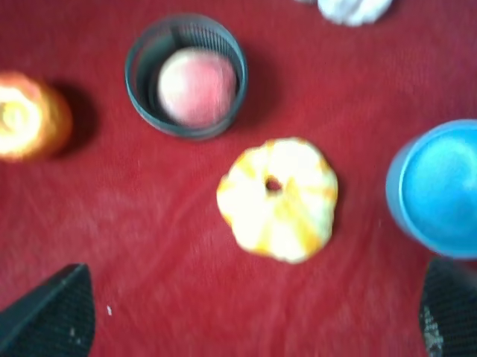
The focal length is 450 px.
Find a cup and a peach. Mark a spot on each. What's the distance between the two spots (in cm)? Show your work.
Cup: pixel (187, 133), depth ≈ 35.1 cm
Peach: pixel (197, 85), depth ≈ 35.4 cm
Offset in the image plane ≈ 3.9 cm
Depth offset = 35.4 − 35.1 = 0.3 cm
Distance = √(offset in the image plane² + depth offset²) = √(3.9² + 0.3²) = 3.9 cm
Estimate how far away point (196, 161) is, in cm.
42.9
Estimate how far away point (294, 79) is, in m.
0.433
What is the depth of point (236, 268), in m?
0.429
